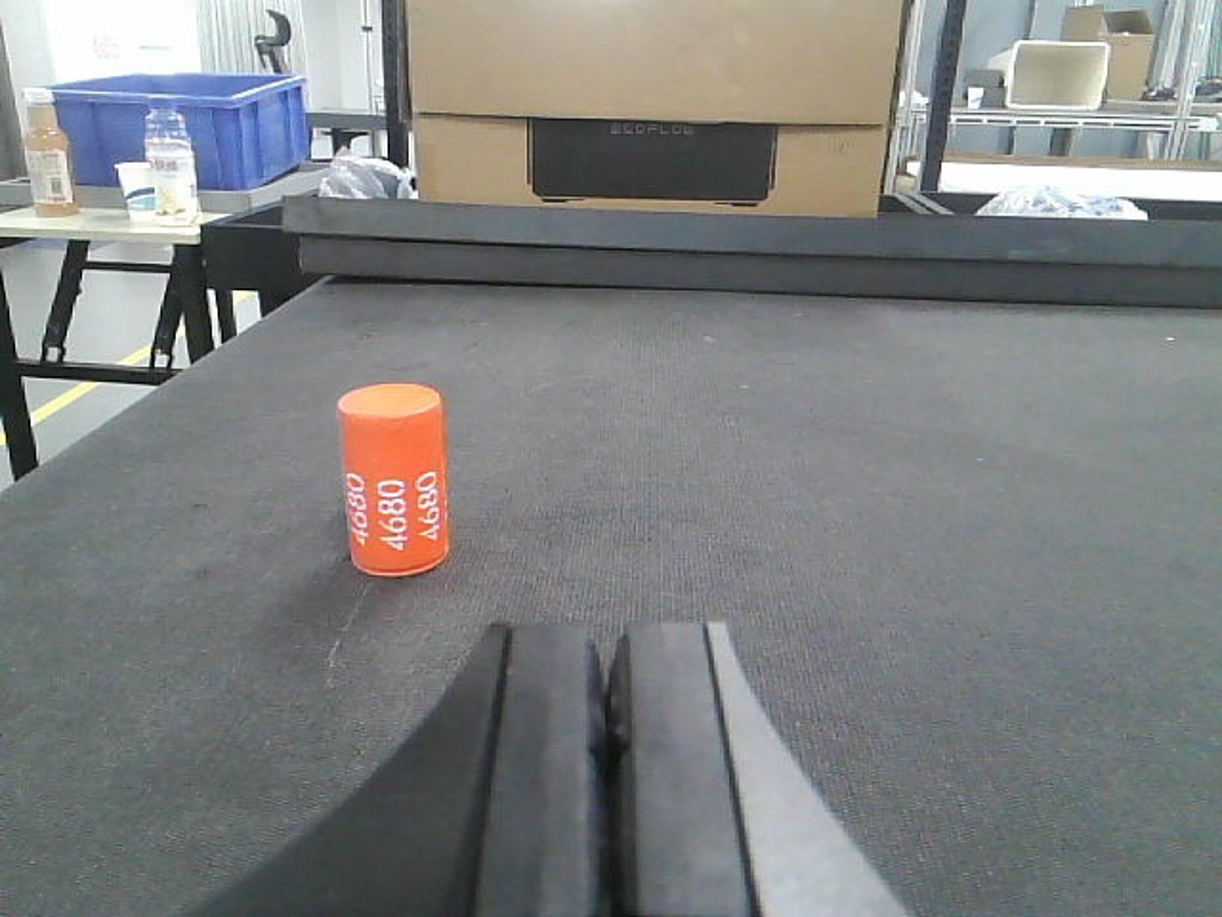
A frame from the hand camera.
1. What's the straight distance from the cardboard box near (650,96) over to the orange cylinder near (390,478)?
0.61 m
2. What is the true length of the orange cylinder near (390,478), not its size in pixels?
0.09 m
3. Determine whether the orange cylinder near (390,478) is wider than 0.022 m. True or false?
true
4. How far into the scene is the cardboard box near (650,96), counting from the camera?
0.91 m
